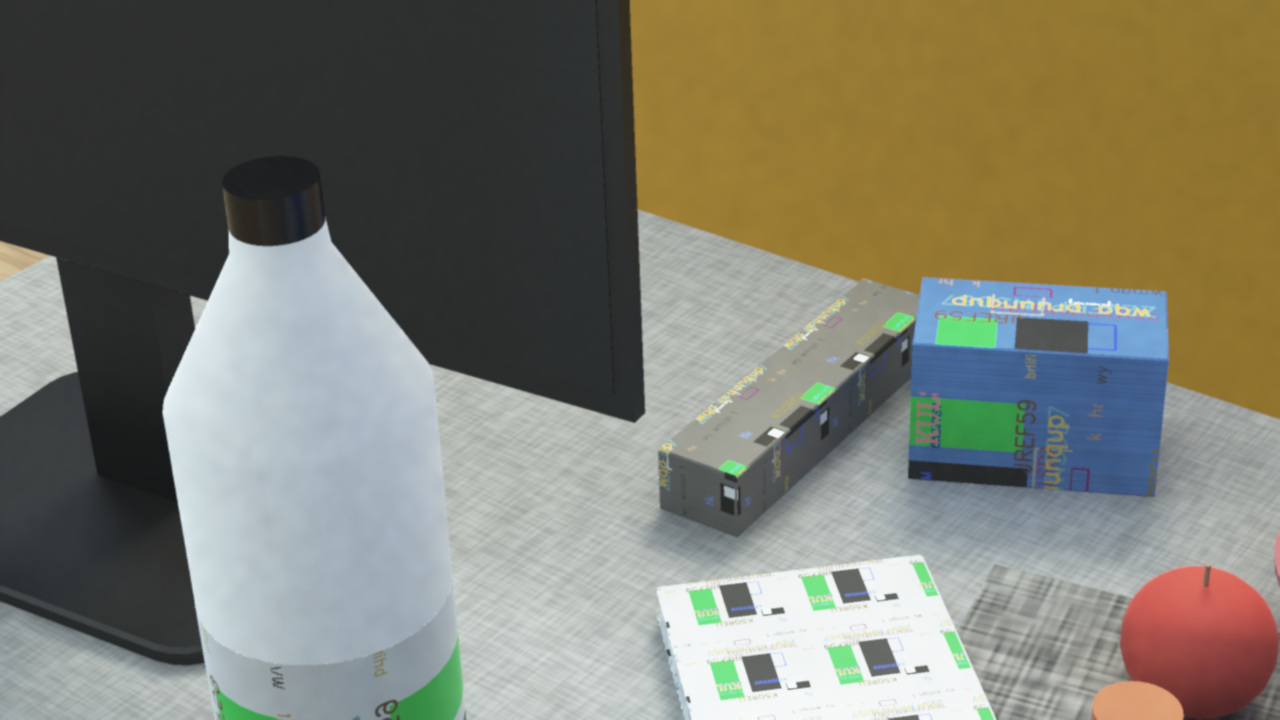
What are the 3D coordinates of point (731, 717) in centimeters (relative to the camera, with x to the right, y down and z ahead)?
(3.7, 14.5, 92.5)

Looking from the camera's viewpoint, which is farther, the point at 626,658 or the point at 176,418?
the point at 626,658

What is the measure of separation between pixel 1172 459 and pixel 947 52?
1.485ft

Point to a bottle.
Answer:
[310,478]

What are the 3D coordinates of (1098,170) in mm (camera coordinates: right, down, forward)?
(291, -120, 1444)

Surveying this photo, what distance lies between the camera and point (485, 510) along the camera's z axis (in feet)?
3.56

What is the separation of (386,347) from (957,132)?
84.3 centimetres

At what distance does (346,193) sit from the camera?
0.91m

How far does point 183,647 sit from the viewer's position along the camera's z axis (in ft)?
3.24

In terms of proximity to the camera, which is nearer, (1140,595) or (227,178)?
(227,178)

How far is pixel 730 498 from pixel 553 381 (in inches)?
6.80

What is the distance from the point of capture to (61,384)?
3.859ft

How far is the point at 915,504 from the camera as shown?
3.533ft

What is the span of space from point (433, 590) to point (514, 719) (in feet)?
0.69

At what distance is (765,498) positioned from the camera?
107.0cm

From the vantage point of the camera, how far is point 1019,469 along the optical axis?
1.08 meters

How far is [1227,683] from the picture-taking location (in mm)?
907

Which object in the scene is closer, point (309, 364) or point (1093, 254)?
point (309, 364)
